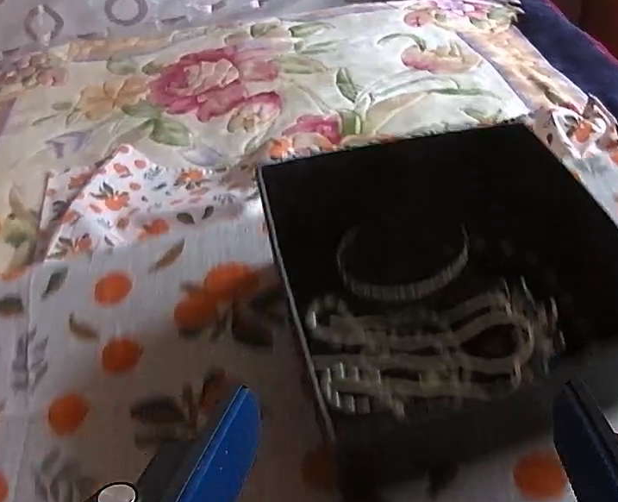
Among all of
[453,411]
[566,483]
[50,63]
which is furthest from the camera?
[50,63]

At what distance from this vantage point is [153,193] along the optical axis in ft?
2.45

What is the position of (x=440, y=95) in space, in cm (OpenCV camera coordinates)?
(22.9, -28.0, 89.9)

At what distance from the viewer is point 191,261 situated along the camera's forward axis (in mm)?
265

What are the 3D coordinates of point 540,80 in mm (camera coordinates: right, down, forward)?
(449, -343, 941)

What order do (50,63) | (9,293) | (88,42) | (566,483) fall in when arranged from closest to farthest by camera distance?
(566,483) → (9,293) → (50,63) → (88,42)

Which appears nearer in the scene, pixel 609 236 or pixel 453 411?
pixel 453 411

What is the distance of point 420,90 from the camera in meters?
0.92

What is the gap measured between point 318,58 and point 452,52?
0.28 m

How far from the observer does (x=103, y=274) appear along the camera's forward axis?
0.27 m

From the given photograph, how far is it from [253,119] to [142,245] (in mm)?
654

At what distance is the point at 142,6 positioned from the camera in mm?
1775

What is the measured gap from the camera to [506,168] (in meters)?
0.24

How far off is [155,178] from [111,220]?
0.12 meters

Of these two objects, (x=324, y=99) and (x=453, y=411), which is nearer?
(x=453, y=411)

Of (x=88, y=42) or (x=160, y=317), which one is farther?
(x=88, y=42)

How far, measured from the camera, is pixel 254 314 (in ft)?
0.78

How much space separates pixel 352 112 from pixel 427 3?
0.58 metres

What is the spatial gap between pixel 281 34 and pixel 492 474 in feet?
3.71

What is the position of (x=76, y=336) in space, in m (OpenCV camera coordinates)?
(-0.115, 0.040, 0.239)

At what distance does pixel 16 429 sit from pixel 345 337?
0.16 m

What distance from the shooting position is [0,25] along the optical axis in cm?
164.6

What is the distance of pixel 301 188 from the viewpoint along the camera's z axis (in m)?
0.23
